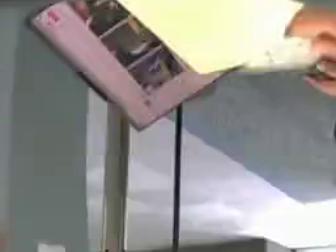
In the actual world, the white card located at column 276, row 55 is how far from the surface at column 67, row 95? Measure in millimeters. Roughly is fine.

686 millimeters

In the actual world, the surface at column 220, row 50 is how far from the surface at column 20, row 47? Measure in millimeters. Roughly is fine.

651 millimeters

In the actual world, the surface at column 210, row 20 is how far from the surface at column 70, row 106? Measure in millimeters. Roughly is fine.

701 millimeters

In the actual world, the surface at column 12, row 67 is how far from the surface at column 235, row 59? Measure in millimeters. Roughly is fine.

638 millimeters

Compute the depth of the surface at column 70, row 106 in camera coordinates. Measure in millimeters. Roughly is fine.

1201 millimeters

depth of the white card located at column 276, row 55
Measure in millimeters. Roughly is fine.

594 millimeters

